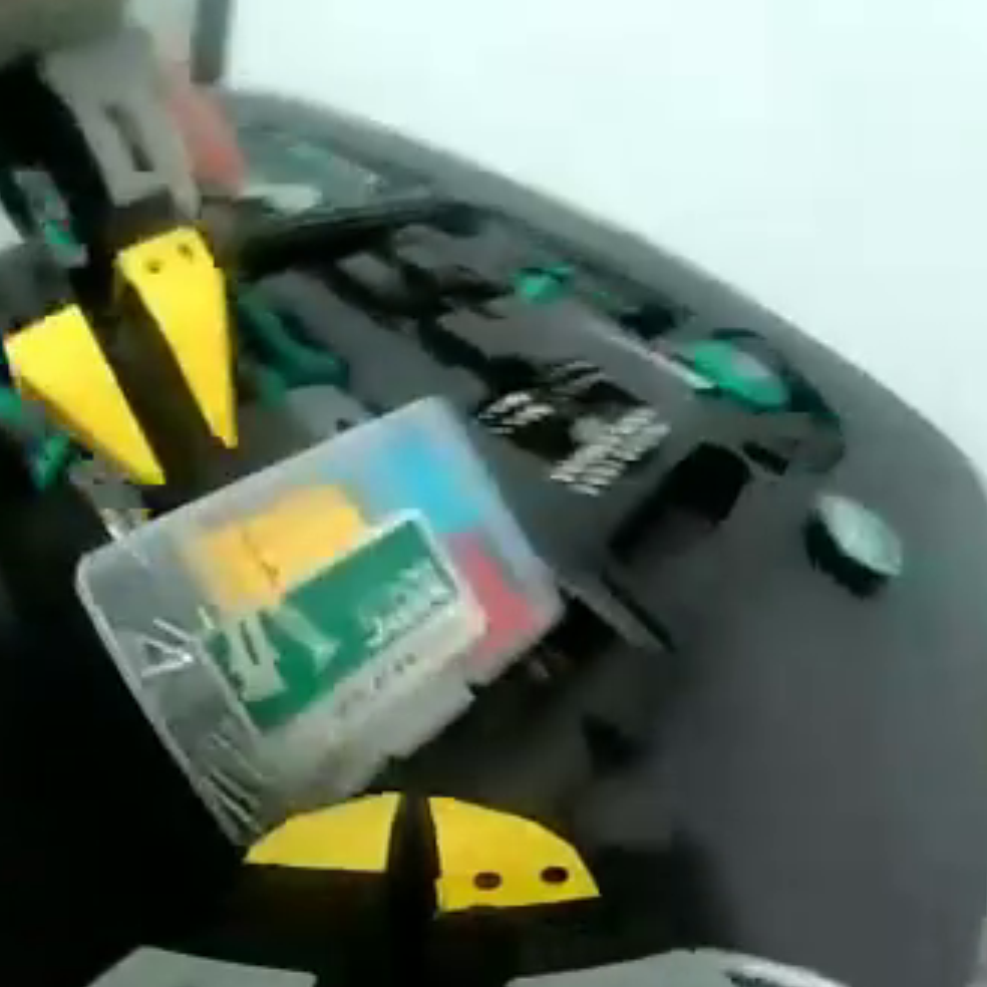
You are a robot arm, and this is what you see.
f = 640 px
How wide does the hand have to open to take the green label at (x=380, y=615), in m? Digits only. 0.032
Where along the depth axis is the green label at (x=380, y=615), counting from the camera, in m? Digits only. 0.148
